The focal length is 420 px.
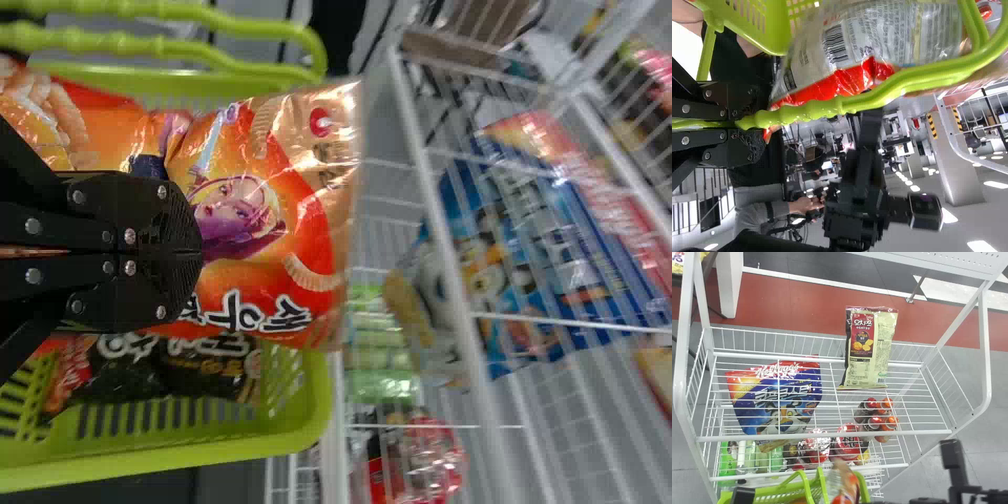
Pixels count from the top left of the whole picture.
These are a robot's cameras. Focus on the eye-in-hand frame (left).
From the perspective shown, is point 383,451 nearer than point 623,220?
No

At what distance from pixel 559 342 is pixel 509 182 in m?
0.175

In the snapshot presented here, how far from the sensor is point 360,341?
771 millimetres

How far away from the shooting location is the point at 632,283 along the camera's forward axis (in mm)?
378

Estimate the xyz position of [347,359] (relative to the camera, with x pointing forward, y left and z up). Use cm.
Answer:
(76.1, -1.2, -20.3)

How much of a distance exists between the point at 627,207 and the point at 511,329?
170 millimetres

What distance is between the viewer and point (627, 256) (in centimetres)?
39.0

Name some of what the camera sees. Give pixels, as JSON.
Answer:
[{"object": "basket", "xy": [305, 420]}, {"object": "dark snack bag", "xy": [178, 367]}]

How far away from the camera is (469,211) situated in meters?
0.488

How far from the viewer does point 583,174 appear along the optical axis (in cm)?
43.7

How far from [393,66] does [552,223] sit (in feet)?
0.757

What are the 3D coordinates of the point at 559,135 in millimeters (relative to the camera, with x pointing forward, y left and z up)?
(470, -250, 132)

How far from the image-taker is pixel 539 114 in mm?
492

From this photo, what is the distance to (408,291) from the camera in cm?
54.3

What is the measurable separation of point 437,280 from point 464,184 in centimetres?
12.0

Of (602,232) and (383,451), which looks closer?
(602,232)

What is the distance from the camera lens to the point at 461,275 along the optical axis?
48.0 centimetres
